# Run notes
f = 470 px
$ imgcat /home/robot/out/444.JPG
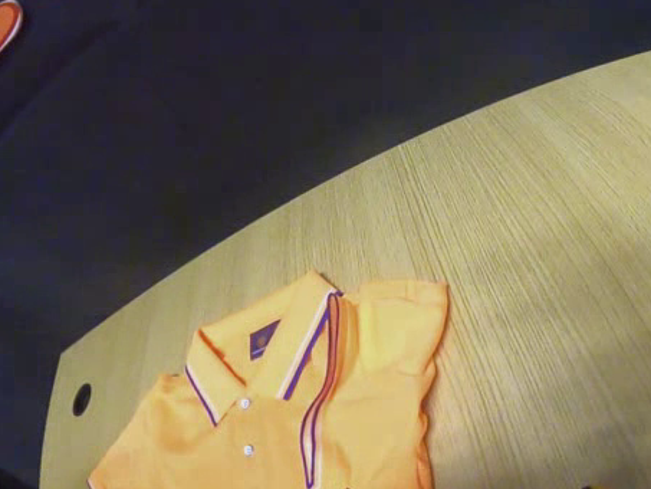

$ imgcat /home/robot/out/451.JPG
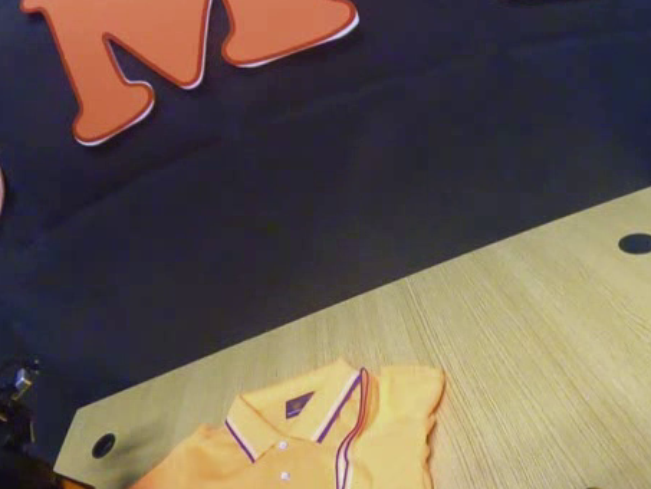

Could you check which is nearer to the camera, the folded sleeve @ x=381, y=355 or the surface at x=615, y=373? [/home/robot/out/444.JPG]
The surface at x=615, y=373.

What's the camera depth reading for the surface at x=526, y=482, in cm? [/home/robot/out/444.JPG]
19.0 centimetres.

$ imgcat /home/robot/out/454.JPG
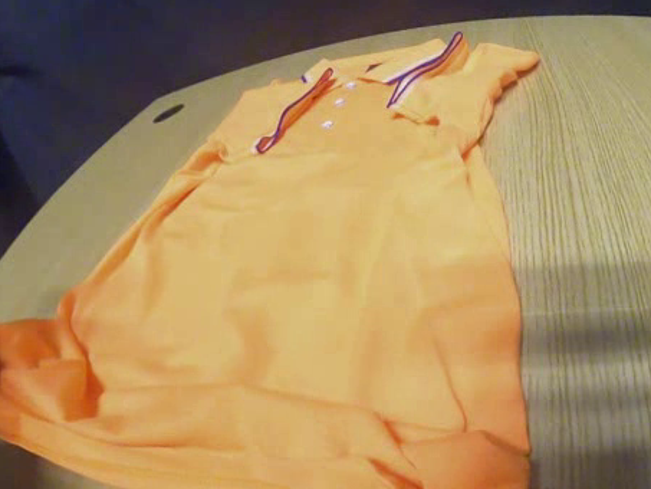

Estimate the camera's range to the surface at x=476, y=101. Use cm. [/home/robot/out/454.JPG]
31.9 centimetres.

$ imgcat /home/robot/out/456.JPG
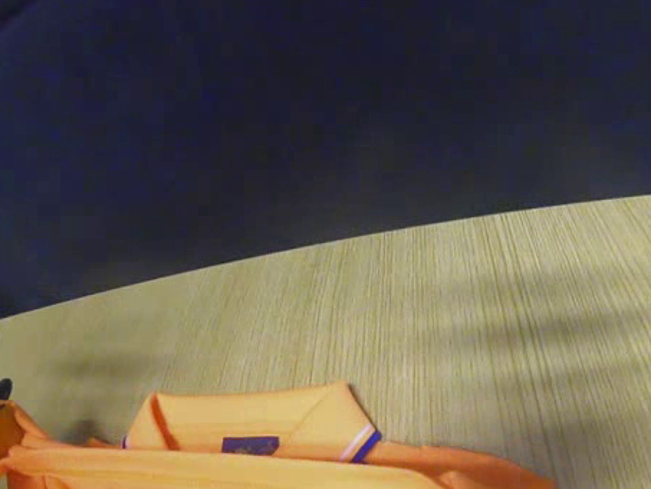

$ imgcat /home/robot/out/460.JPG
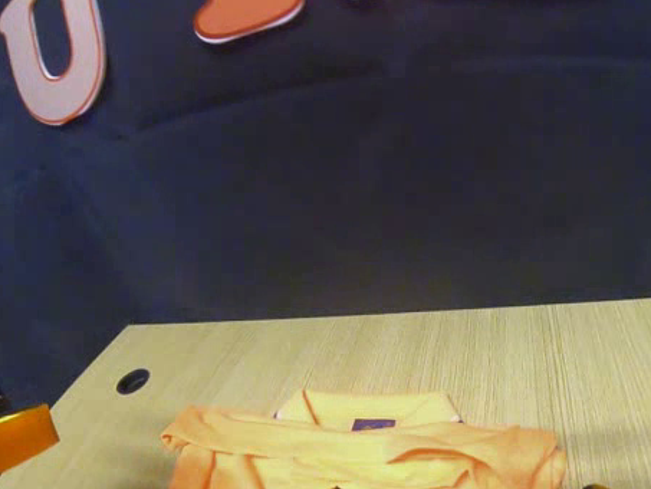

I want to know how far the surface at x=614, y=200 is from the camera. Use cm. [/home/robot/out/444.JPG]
27.8 centimetres.

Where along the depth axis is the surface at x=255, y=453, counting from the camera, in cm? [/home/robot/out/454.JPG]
16.5 centimetres.

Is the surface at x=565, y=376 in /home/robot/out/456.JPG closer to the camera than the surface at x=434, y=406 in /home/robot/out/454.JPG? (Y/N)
N.

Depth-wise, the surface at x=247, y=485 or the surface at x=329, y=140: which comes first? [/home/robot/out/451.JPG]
The surface at x=247, y=485.

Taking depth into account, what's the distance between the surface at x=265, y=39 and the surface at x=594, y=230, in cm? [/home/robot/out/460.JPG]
37.2 centimetres.

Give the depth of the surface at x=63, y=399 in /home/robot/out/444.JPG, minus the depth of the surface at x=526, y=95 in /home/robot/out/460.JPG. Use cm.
21.7 centimetres.

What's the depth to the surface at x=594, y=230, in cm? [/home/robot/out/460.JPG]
38.8 centimetres.

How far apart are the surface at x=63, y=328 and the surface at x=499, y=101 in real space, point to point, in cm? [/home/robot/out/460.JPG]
69.6 centimetres.

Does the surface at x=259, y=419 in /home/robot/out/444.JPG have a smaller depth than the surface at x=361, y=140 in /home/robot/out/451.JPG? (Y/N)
Y.

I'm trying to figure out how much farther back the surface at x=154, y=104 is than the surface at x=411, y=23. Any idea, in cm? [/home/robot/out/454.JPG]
16.1 centimetres.

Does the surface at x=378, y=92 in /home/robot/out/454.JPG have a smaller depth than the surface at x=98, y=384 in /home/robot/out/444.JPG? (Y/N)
Y.

